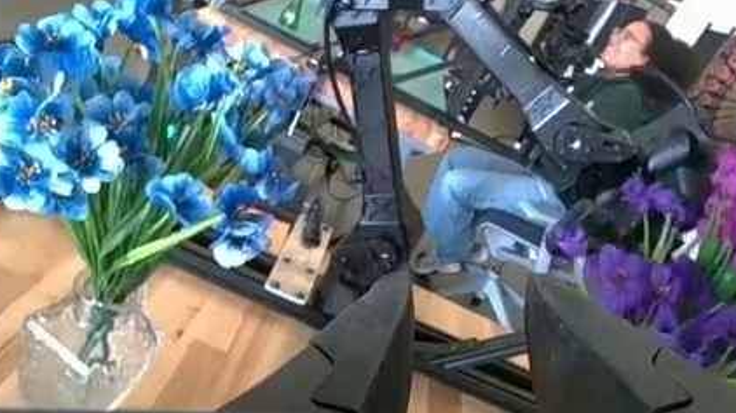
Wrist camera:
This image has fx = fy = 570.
1. Which one is less deep in the scene, the point at (x=672, y=129) or the point at (x=234, y=103)?
the point at (x=234, y=103)
2. I want to know how far the point at (x=353, y=356) is from the camera. Don't use digits.
seven centimetres
3. Estimate how far from the lens the point at (x=695, y=168) is. Don't use digits.
forty-five centimetres
